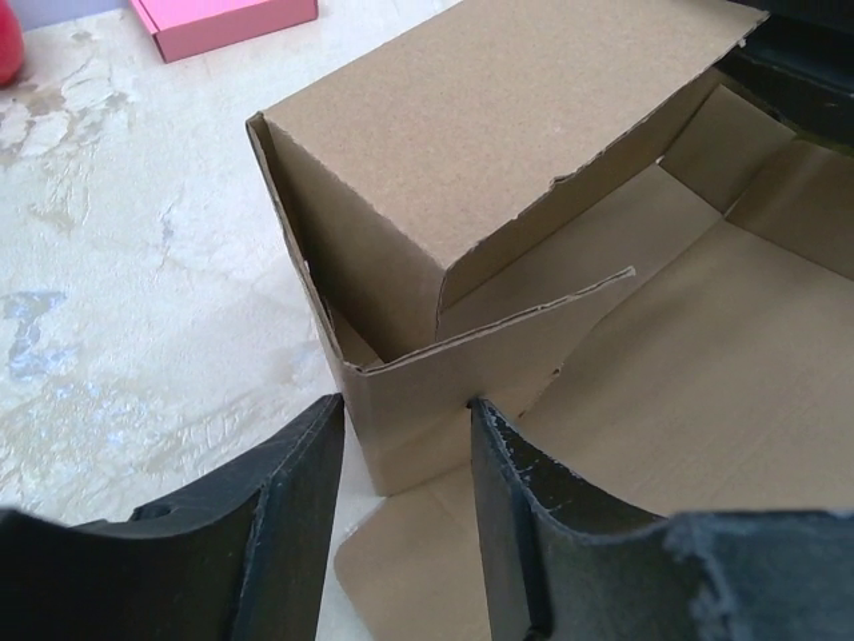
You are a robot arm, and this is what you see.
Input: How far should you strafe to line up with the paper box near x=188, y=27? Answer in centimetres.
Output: Left: 17.0cm
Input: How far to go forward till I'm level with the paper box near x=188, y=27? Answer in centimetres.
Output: 33.3cm
